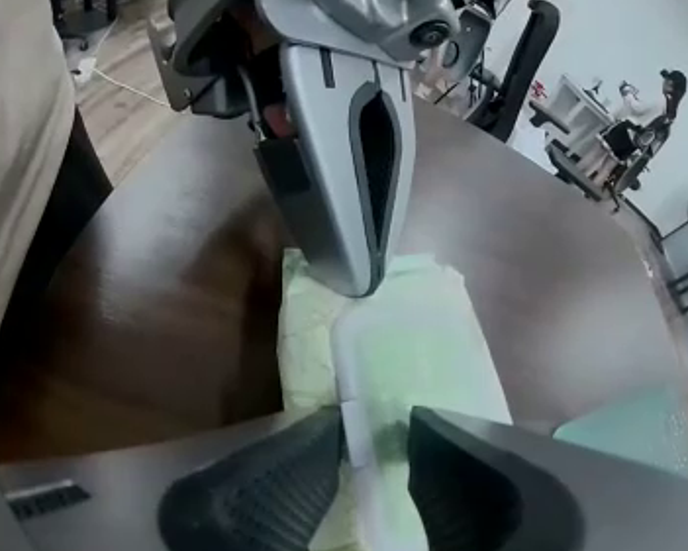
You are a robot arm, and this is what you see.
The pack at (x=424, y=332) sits 13.9 cm from the camera.
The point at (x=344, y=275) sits 12.4 cm from the camera.
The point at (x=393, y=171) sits 13.6 cm from the camera.
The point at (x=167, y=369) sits 14.2 cm from the camera.
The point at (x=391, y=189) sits 13.8 cm from the camera.
